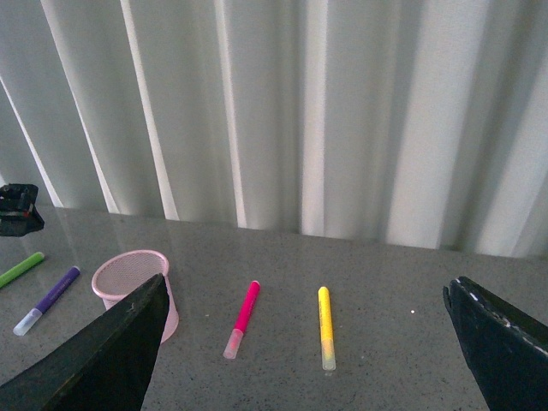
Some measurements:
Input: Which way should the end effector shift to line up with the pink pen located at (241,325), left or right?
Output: Left
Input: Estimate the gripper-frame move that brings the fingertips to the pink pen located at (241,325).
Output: Left by 5.3 cm, down by 29.8 cm and forward by 24.5 cm
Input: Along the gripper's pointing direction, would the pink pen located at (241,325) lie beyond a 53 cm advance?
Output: No
